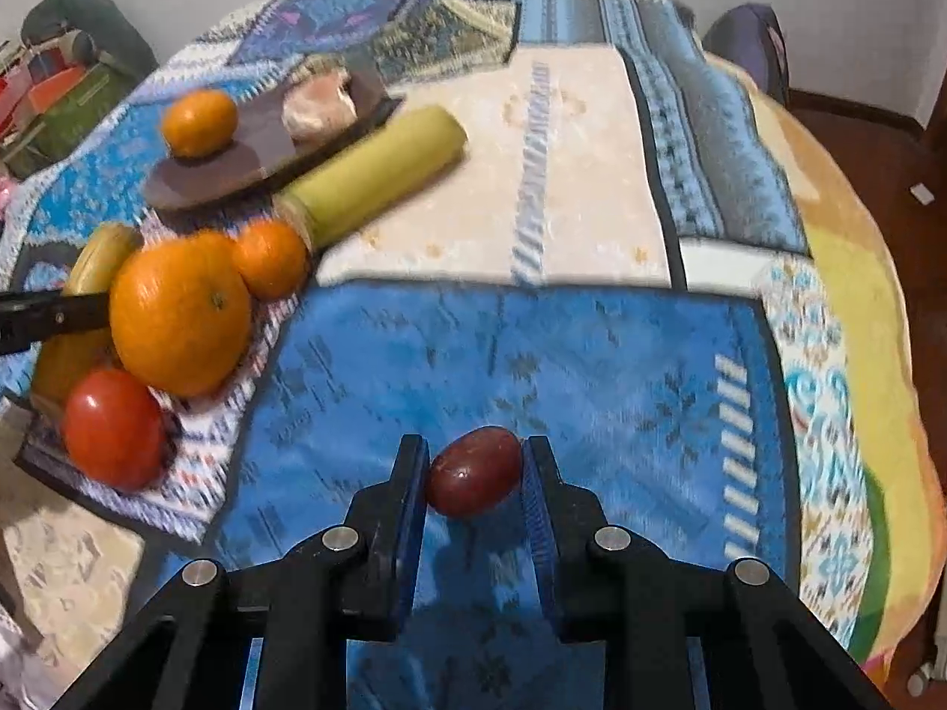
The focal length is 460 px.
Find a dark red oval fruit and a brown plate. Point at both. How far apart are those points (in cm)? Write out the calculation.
Dark red oval fruit: pixel (476, 470), depth ≈ 11.0 cm
Brown plate: pixel (264, 156), depth ≈ 28.0 cm
Offset in the image plane ≈ 21.3 cm
Depth offset = 28.0 - 11.0 = 17.0 cm
Total distance = √(offset in the image plane² + depth offset²) = √(21.3² + 17.0²) = 27.3 cm
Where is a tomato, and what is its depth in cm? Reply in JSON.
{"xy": [115, 433], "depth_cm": 13.7}
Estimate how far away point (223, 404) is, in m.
0.17
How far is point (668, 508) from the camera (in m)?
0.14
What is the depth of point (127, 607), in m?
0.12
